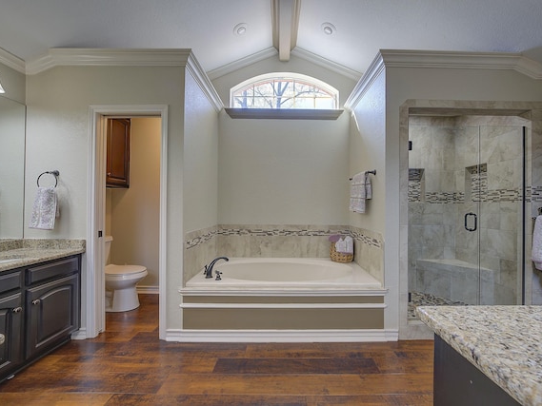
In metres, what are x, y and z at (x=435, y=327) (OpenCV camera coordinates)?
(0.45, 0.34, 0.79)

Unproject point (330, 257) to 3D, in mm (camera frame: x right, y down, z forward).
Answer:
(723, 659, 3584)

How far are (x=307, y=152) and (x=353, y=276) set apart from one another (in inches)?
63.4

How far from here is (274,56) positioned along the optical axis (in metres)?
3.74

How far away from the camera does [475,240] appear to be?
10.7 ft

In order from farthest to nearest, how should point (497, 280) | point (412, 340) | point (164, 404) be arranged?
point (497, 280) → point (412, 340) → point (164, 404)

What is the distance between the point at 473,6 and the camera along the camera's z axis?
219 cm

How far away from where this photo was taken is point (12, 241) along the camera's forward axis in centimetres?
258

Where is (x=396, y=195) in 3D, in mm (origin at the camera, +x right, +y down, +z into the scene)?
(1081, -65, 2505)

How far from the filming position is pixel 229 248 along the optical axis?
367 cm

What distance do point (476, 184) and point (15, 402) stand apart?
169 inches

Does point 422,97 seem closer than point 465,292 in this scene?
Yes

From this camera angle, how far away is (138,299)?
3.56m

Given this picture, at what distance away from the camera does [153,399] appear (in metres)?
1.79

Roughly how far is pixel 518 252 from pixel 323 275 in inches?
72.9

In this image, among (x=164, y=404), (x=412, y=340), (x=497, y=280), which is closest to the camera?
(x=164, y=404)

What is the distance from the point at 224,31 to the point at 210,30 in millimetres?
163

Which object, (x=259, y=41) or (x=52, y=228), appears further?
(x=259, y=41)

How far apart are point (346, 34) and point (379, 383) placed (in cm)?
308

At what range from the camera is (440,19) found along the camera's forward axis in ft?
7.87

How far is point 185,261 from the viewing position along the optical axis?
2.59 meters

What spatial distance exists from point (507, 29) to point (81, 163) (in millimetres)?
3673

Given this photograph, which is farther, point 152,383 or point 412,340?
point 412,340
